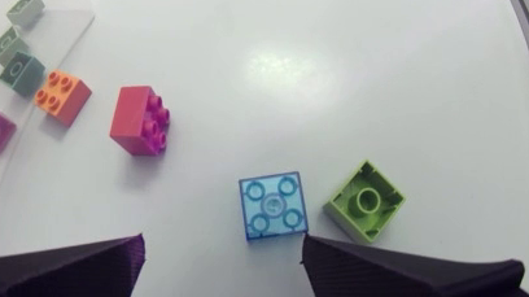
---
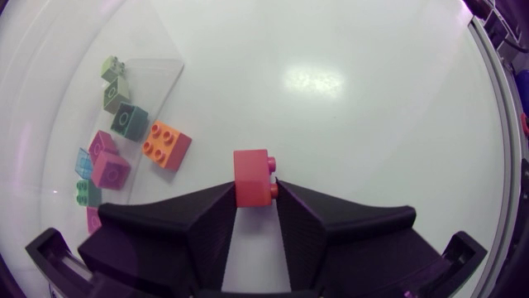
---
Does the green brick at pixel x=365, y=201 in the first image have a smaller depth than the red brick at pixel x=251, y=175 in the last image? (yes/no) No.
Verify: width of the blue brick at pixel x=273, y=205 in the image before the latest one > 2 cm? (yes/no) Yes.
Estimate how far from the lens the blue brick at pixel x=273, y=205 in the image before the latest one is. Around 14.4 cm.
